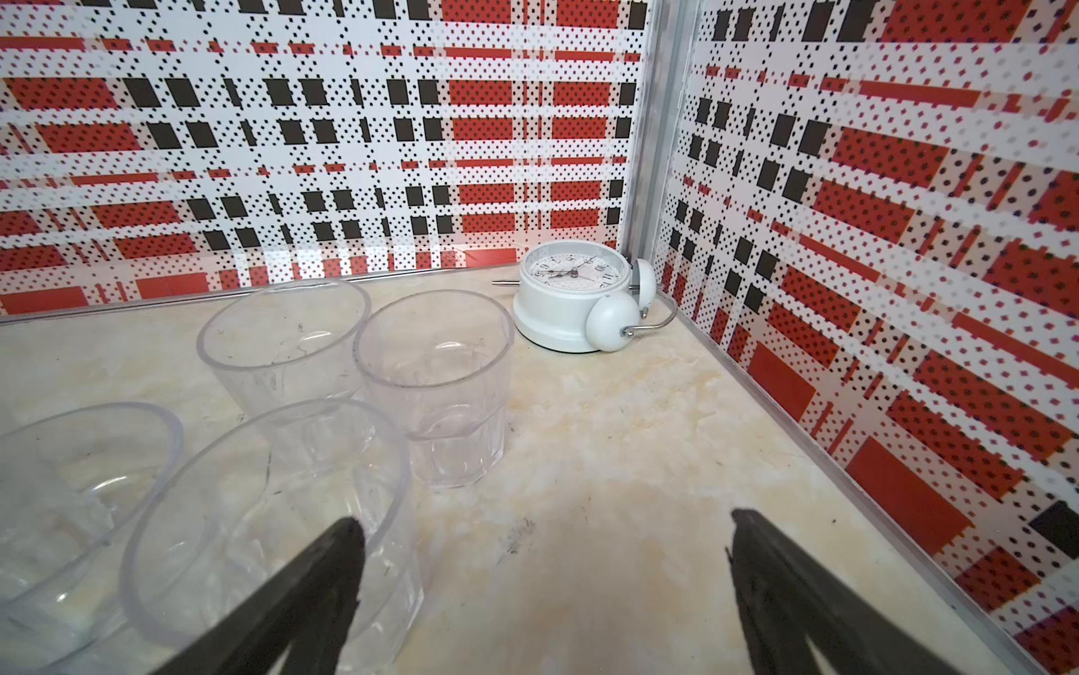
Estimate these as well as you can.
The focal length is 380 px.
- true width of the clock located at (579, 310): 11.0 cm.
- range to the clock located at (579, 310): 31.7 cm.
